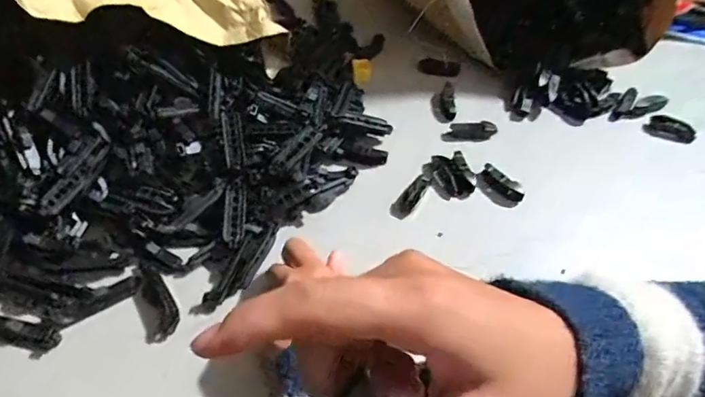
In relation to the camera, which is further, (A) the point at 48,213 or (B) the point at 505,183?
(B) the point at 505,183

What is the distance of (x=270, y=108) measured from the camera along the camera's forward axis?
1.752ft

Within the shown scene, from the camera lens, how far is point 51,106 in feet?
1.549

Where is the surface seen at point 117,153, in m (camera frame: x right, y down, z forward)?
(-0.230, -0.044, 0.496)

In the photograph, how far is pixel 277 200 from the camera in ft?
1.566

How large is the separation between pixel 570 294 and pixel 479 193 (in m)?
0.315

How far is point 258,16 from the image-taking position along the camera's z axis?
0.550m

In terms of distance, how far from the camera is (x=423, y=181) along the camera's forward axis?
1.749 feet

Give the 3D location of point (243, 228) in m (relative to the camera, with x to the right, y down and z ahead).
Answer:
(-0.100, 0.028, 0.464)

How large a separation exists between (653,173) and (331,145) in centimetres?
37.9

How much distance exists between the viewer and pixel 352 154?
54.1cm

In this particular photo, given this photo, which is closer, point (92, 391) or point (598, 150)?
point (92, 391)

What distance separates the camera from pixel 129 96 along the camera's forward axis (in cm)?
50.8

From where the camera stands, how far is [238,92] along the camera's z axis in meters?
0.558

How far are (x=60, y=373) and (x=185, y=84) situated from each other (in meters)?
0.292

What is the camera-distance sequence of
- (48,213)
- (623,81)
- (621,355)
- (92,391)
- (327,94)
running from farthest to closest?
(623,81) > (327,94) > (48,213) > (92,391) > (621,355)

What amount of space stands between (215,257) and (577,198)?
416mm

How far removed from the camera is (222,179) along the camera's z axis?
1.602ft

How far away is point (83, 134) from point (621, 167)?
0.584m

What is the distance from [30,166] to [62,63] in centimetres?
10.0

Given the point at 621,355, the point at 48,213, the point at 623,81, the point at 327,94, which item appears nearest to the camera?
the point at 621,355

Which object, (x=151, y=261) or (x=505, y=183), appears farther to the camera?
(x=505, y=183)

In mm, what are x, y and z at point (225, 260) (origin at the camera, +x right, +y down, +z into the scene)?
(-114, 55, 452)
